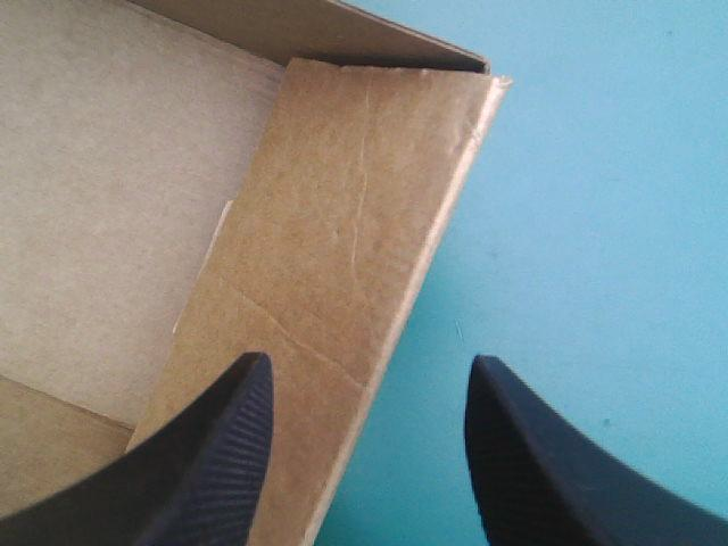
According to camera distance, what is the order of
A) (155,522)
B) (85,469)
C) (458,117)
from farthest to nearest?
(85,469)
(458,117)
(155,522)

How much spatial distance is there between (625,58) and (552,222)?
0.07 m

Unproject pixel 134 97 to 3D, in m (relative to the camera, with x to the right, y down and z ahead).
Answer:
(-0.094, -0.062, 0.234)

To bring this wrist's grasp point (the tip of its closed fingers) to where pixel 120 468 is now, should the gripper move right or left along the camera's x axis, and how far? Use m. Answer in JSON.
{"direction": "left", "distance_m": 0.034}

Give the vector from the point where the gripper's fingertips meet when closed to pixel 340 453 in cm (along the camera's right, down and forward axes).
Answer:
(-0.7, 1.7, 1.1)

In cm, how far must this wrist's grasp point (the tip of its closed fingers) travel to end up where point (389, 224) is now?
4.3

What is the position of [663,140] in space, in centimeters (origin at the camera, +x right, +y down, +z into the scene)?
(12.7, -4.5, 23.9)

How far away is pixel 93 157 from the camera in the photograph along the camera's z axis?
235 mm

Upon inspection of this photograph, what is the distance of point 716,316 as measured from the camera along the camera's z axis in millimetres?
243

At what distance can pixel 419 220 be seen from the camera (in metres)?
0.14

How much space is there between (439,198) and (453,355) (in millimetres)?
129

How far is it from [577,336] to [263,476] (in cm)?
17.3

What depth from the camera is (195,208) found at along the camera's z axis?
0.23 metres

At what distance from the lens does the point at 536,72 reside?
0.786 ft

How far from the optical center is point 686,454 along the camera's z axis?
9.74 inches

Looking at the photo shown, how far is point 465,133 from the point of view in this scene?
0.428 ft

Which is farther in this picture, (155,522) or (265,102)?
(265,102)

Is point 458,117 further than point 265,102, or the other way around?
point 265,102

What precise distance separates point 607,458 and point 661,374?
19.1cm

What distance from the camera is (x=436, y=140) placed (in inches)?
5.42

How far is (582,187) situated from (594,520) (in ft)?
0.65

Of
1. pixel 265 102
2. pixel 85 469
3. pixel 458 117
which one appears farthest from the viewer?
pixel 265 102

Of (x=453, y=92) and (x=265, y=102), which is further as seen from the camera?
(x=265, y=102)

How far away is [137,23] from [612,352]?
0.24m

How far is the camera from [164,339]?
0.24 meters

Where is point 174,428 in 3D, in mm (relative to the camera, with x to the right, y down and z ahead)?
(-29, 28, 87)

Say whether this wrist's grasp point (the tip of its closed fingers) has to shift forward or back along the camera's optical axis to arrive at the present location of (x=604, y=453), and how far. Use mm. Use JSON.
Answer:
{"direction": "back", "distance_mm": 39}
